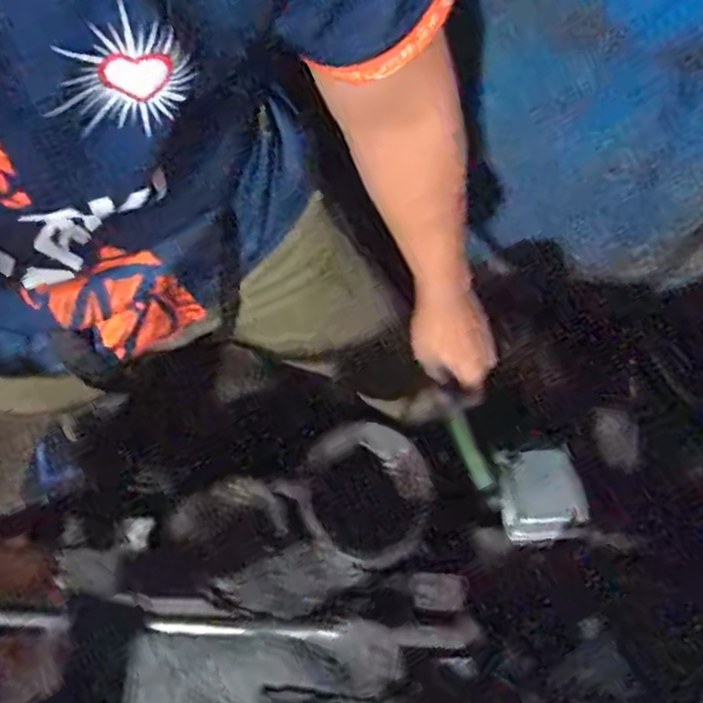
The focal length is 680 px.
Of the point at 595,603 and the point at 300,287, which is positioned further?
the point at 300,287

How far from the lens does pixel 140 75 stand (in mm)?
262

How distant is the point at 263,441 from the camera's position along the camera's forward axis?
0.624m

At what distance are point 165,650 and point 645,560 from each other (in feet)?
1.332

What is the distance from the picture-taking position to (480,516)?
0.622 meters

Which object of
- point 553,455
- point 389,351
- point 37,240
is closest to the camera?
point 37,240

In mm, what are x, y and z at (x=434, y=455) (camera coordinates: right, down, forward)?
(78, 98, 640)

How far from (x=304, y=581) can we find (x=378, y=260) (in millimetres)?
302

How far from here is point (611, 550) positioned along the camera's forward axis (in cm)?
57.8

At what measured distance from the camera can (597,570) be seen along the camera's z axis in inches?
22.66

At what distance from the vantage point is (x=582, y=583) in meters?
0.573

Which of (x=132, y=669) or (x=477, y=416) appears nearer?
(x=132, y=669)

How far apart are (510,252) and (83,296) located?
338 mm

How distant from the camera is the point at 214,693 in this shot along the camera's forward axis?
0.560 meters

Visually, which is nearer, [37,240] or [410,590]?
[37,240]

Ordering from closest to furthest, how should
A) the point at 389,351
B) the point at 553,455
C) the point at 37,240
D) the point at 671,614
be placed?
the point at 37,240, the point at 671,614, the point at 553,455, the point at 389,351

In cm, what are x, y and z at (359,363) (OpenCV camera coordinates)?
(0.8, 1.2, 68.6)

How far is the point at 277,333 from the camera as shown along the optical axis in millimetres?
702

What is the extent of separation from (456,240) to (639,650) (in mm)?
356

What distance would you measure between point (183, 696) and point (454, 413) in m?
0.339

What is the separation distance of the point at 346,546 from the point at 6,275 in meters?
0.366

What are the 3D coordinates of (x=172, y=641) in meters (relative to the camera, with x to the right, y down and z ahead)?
(-0.151, 0.244, 0.573)

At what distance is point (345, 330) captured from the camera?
686 mm
